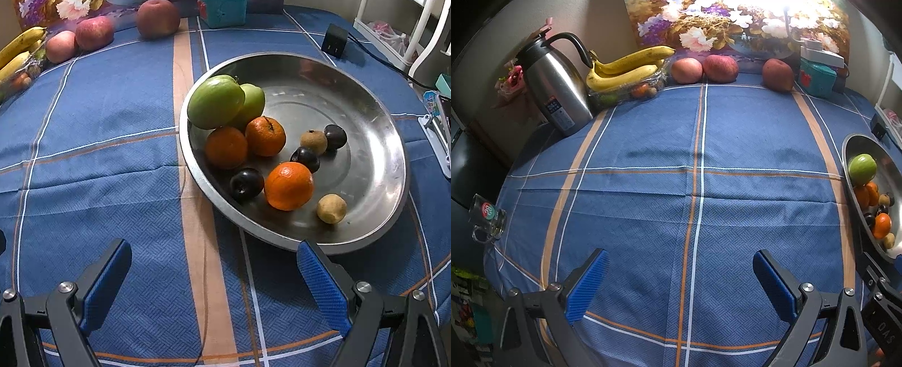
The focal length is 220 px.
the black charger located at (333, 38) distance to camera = 27.3 centimetres
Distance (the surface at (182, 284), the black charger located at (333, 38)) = 39.4 centimetres
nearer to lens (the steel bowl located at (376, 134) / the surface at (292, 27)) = the steel bowl located at (376, 134)
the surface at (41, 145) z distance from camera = 21.1 centimetres
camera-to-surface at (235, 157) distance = 17.9 centimetres
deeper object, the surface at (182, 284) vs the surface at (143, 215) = the surface at (143, 215)
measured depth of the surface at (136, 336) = 13.2 centimetres
